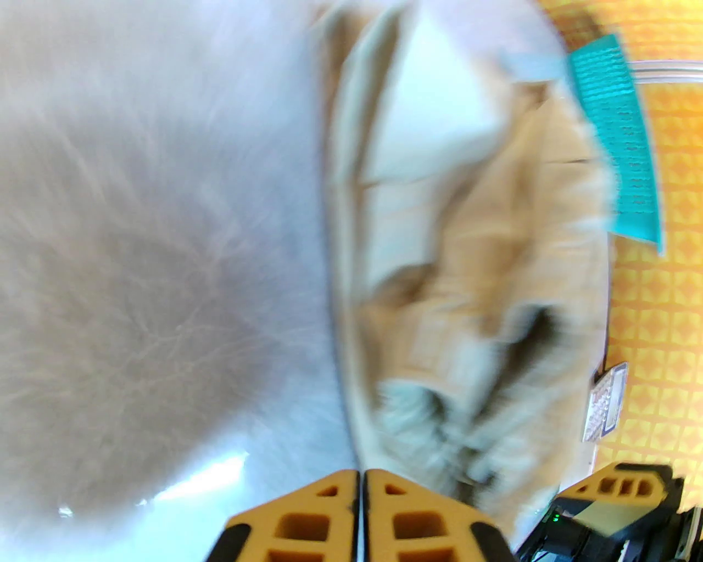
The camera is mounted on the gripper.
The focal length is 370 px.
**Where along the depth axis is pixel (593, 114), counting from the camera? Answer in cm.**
37.8 centimeters

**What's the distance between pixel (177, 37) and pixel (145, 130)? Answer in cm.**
3.4 centimeters

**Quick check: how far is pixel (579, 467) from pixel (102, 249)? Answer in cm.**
51.7 centimeters

